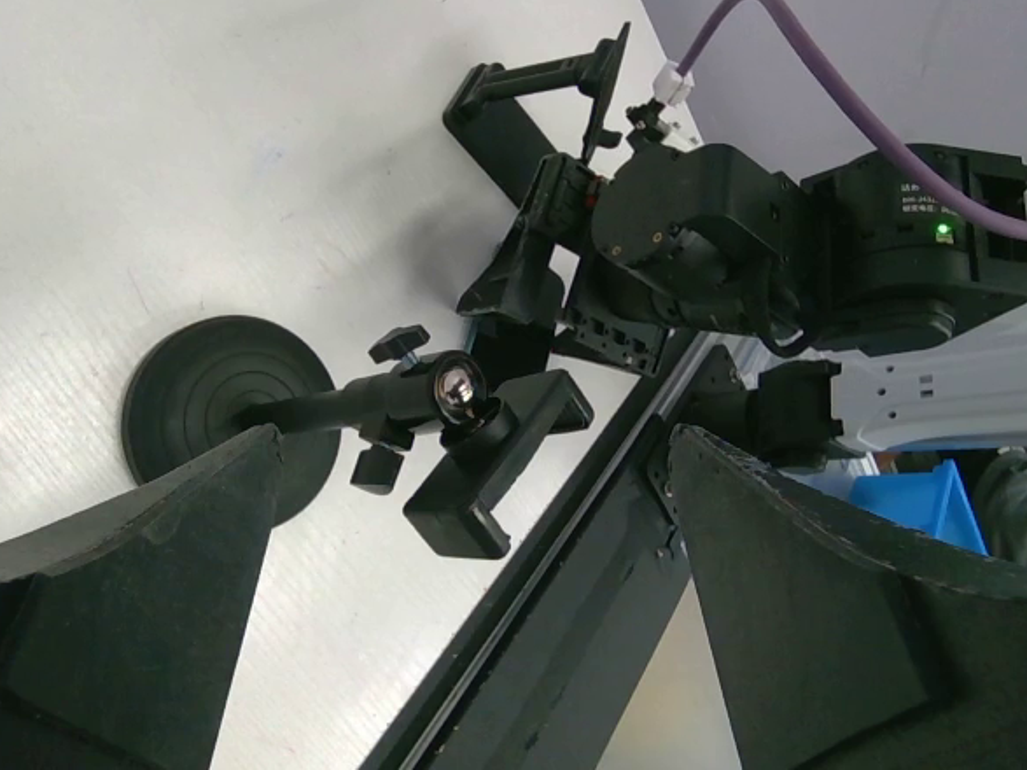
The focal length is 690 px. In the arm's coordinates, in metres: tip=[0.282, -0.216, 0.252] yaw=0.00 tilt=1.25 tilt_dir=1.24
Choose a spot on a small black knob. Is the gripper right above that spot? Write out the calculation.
Small black knob: pixel (401, 342)
Spot straight below the gripper: (127, 482)
Offset right in the image ≈ 0.034 m
Offset up in the image ≈ 0.041 m
Image right, in the arm's axes = (cos(yaw), sin(yaw)) = (cos(0.00), sin(0.00)) = (1.000, 0.000)
Image up, in the arm's axes = (-sin(yaw), cos(yaw)) = (0.000, 1.000)
Move = offset right · image right + offset up · image up = 0.034 · (1.000, 0.000) + 0.041 · (0.000, 1.000) = (0.034, 0.041) m
Target = tip + move = (0.282, -0.216) + (0.034, 0.041) = (0.316, -0.175) m
Length of the move = √(0.034² + 0.041²) = 0.053 m
Lined up (within 0.02 m)? 0.053 ≥ 0.02, so no
